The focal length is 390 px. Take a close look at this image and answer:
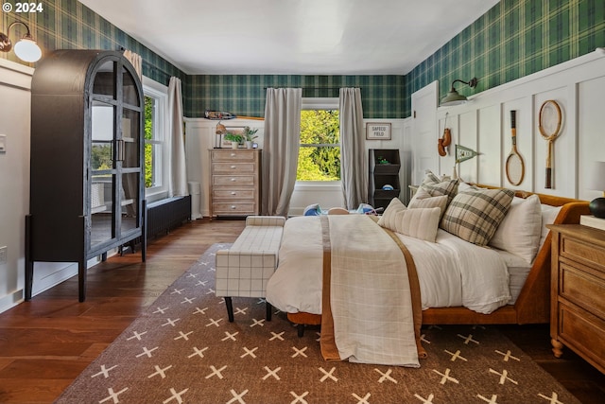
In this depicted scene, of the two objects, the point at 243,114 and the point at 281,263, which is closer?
the point at 281,263

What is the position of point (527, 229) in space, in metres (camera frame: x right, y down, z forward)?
(1.39, 0.17, 2.42)

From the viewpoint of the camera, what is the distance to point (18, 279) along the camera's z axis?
298cm

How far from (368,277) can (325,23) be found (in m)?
3.32

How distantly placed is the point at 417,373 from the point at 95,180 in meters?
2.76

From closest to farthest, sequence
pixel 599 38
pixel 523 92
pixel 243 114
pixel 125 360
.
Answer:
pixel 125 360
pixel 599 38
pixel 523 92
pixel 243 114

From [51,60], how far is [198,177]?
4.19 metres

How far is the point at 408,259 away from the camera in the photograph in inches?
89.9

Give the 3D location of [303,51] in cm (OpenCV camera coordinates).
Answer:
(2, -214, 559)

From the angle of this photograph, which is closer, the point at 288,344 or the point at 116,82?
the point at 288,344

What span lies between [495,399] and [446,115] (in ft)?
13.1

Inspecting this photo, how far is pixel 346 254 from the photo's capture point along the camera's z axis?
2.34 metres

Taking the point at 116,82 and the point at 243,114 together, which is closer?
the point at 116,82

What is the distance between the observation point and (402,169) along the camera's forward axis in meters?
6.98

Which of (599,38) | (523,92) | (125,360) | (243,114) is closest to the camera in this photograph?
(125,360)

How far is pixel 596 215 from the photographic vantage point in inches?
79.4

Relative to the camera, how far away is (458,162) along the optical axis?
4.69 metres

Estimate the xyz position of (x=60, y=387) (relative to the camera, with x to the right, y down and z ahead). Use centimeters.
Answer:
(-114, 87, 184)

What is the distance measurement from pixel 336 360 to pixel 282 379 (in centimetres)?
33

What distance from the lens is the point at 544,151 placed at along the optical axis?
311cm

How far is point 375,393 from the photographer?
5.91 ft

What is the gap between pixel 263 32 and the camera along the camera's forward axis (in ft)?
15.8

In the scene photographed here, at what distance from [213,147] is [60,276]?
4008 millimetres
